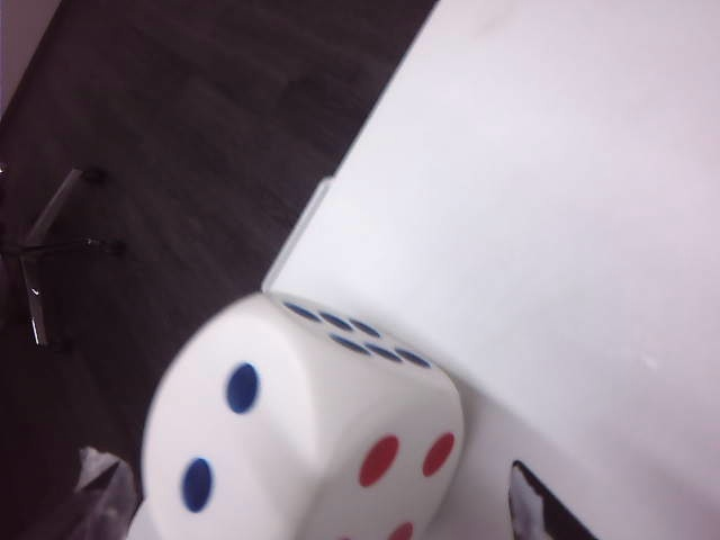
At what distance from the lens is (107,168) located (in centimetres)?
198.1

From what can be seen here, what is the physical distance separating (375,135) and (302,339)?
5.59 inches

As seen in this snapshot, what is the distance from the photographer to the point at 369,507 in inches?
6.07

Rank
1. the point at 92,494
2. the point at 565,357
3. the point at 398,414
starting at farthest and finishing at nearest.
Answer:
the point at 565,357 > the point at 398,414 > the point at 92,494

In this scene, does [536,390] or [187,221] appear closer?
[536,390]

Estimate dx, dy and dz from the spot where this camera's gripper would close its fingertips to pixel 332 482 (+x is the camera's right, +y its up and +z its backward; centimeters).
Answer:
(0.0, -2.0, -4.2)

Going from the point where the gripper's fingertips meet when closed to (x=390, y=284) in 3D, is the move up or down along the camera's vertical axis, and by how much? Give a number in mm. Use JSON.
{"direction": "up", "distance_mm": 30}

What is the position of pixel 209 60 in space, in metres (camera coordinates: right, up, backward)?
(-0.521, 0.693, -1.711)

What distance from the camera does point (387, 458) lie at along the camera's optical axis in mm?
153

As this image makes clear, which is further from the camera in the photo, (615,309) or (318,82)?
(318,82)

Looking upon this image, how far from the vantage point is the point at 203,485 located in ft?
0.519

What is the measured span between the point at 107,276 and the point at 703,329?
75.03 inches

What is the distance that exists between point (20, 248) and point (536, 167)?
2128 mm

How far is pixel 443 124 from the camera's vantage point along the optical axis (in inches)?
9.47

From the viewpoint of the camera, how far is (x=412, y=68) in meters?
0.261

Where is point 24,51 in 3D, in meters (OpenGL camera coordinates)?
(-1.745, 1.108, -2.603)

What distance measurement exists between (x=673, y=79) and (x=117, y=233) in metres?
1.905

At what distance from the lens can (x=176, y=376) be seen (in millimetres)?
181

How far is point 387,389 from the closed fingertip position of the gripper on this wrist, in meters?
0.060

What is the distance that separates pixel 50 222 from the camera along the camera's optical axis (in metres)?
2.088

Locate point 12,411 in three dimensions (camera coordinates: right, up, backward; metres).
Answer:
(-1.369, -0.553, -1.983)

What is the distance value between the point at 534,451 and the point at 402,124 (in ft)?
0.528

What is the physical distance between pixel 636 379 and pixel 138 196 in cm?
185.8

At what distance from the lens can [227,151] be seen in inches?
60.11

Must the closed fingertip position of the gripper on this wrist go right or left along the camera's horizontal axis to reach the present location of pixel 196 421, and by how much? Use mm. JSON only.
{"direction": "left", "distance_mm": 47}

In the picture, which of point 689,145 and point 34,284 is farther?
point 34,284

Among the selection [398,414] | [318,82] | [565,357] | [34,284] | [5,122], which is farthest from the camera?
[5,122]
